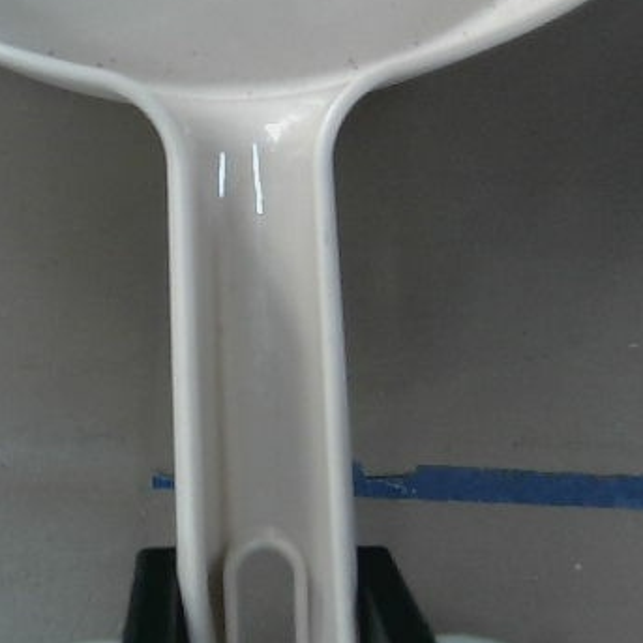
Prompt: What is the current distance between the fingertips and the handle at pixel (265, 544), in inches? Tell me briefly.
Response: The separation between the fingertips and the handle measures 0.8in.

